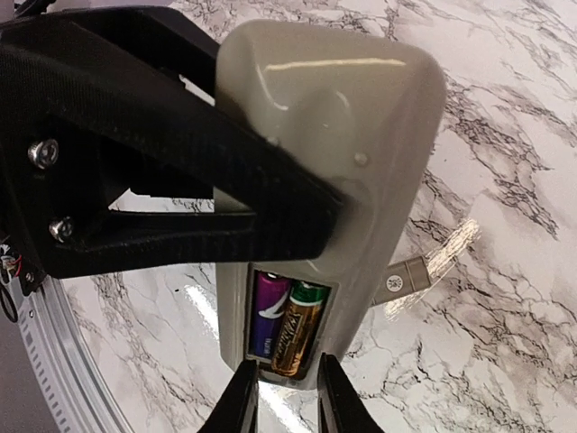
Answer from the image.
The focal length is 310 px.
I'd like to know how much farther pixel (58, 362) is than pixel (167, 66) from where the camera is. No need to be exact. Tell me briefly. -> I'd say 0.19 meters.
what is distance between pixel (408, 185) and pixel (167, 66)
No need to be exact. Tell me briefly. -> Best guess: 0.07 meters.
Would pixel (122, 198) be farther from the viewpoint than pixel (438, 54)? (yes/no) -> Yes.
